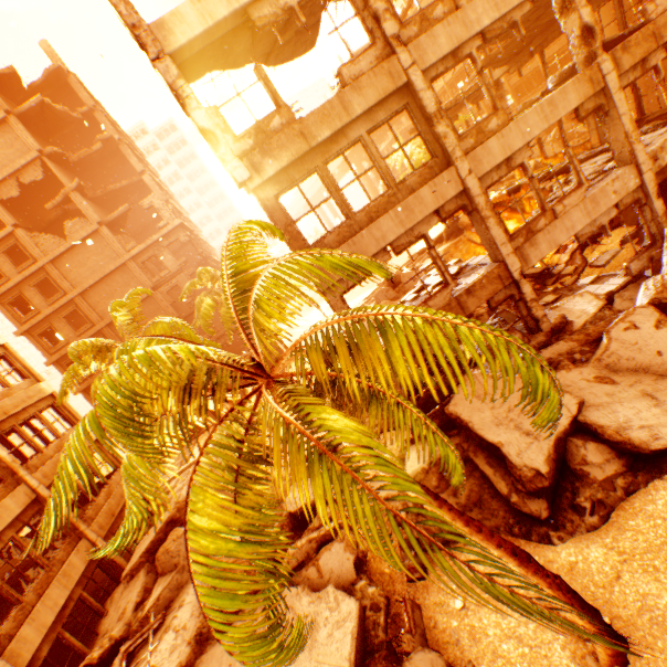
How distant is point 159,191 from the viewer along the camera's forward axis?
1290 inches

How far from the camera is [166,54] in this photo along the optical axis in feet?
25.7

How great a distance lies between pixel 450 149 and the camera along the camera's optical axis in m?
9.42

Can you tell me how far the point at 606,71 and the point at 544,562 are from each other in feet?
41.5

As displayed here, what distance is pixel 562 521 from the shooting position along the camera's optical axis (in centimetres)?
744

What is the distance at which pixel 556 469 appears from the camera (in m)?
7.82

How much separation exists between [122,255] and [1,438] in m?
16.5

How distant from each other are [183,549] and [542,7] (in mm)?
22193

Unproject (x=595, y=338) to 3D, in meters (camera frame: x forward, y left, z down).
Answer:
(10.14, -7.41, 0.16)

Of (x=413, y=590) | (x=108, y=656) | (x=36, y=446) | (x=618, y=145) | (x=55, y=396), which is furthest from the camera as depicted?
(x=55, y=396)

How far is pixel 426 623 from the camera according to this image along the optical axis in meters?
7.83

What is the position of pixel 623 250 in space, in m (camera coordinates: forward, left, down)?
(13.41, -10.75, -3.07)

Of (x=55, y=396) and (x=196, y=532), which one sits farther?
(x=55, y=396)

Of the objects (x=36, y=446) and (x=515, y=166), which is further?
(x=36, y=446)

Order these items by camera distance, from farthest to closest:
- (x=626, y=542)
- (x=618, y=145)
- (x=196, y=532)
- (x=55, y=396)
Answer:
(x=55, y=396)
(x=618, y=145)
(x=626, y=542)
(x=196, y=532)

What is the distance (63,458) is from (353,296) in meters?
53.4

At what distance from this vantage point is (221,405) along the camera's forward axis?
13.8 ft

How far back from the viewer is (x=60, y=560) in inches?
468

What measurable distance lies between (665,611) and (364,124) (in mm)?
11169

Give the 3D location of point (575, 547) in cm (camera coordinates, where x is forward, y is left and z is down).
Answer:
(699, -479, 424)

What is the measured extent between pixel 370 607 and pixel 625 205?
13.4 metres

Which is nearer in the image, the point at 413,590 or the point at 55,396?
the point at 413,590

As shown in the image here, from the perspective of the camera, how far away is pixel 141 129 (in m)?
65.7
